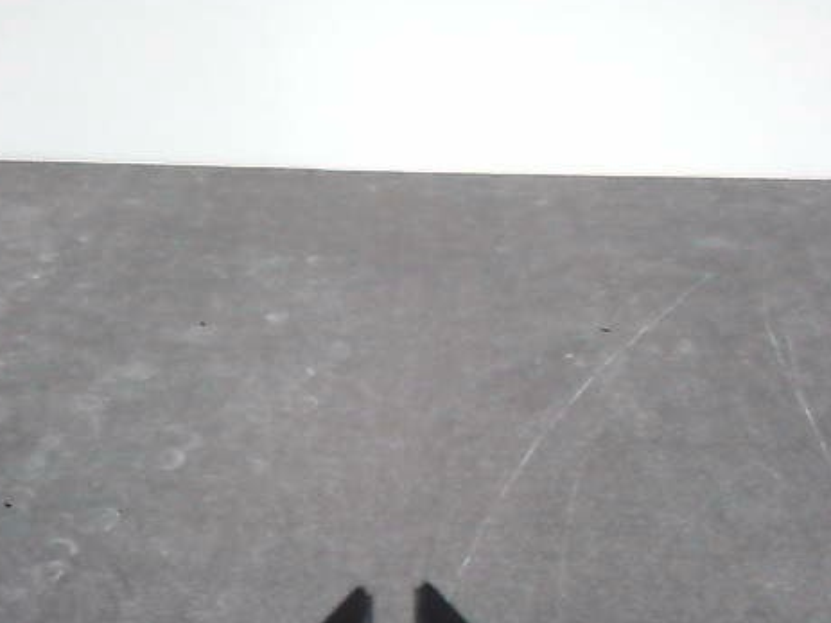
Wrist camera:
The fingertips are 0.115 m off the table.
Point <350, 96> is 0.061 m above the table.
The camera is 0.209 m above the table.
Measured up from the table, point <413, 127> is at 0.038 m.
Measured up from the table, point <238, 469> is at 0.000 m.
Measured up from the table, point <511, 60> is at 0.091 m.
